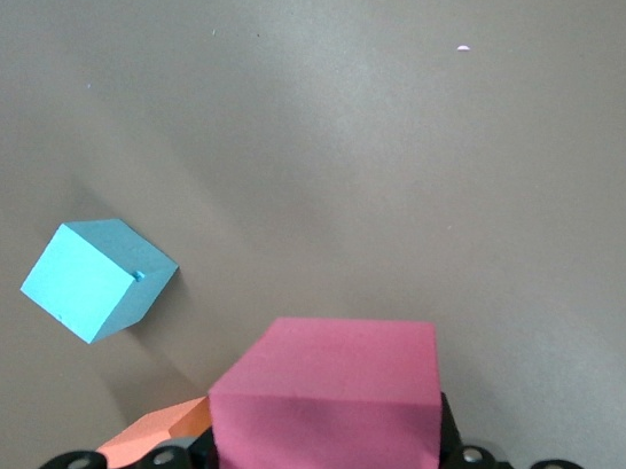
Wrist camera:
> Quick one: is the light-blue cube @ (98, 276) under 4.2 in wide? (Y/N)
Y
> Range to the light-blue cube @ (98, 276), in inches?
approx. 11.6 in
